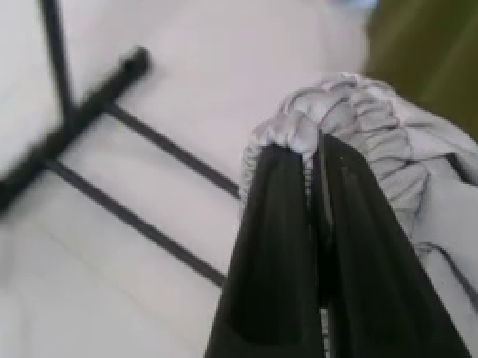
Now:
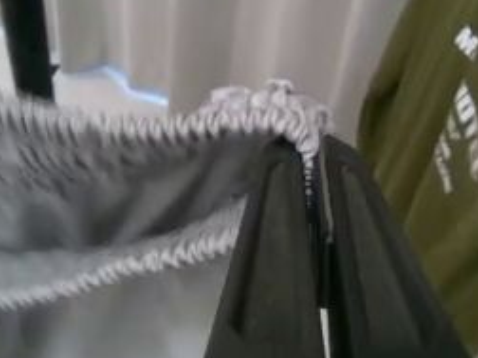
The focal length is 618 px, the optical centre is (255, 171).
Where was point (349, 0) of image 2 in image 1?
out of view
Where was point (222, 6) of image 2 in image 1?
out of view
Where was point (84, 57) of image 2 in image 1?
out of view
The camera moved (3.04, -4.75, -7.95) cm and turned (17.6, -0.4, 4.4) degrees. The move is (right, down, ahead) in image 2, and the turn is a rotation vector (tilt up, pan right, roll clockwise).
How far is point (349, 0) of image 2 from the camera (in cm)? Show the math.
Match in image 1: out of view, so can't triangulate
Depth by eye ≈ 116.5 cm
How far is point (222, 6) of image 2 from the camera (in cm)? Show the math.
Match in image 1: out of view, so can't triangulate
Depth by eye ≈ 133.0 cm
